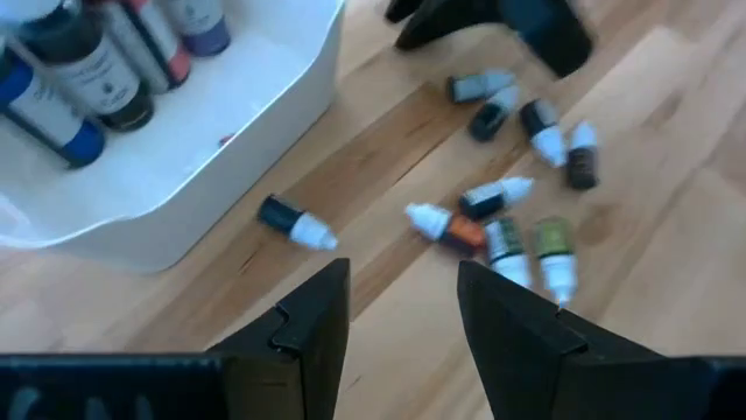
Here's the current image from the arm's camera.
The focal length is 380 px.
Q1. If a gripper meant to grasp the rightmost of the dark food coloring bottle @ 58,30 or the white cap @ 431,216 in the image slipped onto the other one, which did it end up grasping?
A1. the dark food coloring bottle

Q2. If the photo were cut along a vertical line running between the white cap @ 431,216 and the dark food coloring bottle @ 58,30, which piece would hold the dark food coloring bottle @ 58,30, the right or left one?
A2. left

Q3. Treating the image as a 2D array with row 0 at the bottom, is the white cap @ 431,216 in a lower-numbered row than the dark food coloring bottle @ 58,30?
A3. yes

